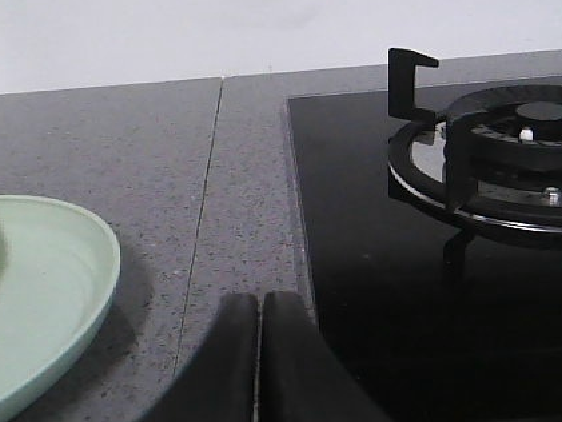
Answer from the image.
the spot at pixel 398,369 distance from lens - 257 millimeters
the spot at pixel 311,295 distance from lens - 310 millimeters
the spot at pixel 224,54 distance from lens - 641 millimeters
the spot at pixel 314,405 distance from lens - 79 millimeters
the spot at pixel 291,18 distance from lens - 628 millimeters
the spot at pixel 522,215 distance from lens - 339 millimeters
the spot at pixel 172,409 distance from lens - 78 millimeters
